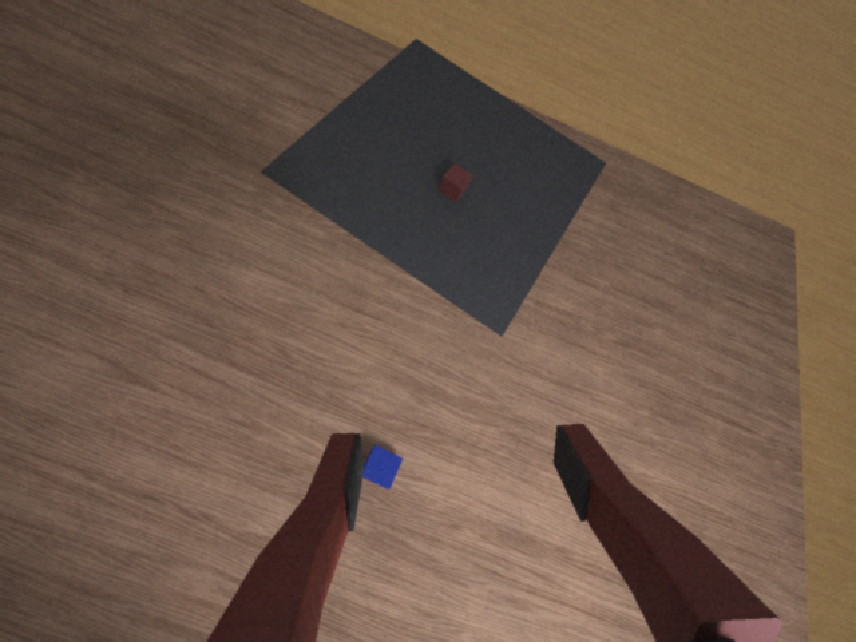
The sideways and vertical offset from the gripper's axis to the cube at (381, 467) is 52 millimetres to the left and 188 millimetres down.
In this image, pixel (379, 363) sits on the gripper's left.
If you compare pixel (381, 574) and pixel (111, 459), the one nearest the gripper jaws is pixel (381, 574).
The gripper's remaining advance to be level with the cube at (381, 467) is 221 millimetres.
